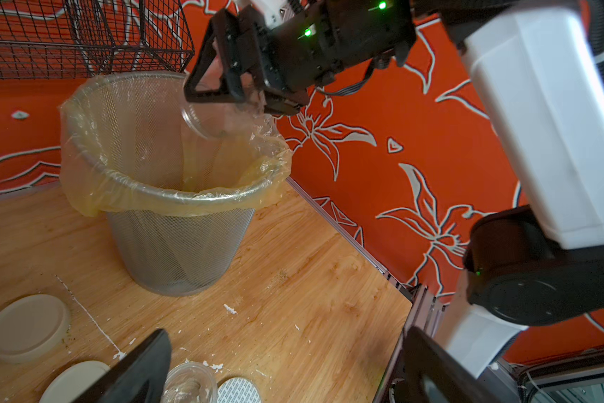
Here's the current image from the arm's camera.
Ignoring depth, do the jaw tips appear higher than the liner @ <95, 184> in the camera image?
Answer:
No.
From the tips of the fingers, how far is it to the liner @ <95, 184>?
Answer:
240 mm.
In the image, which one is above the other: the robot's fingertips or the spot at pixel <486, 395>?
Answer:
The robot's fingertips.
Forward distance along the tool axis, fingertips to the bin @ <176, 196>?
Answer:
155 mm.
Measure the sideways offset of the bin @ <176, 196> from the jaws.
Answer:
109 mm to the left.
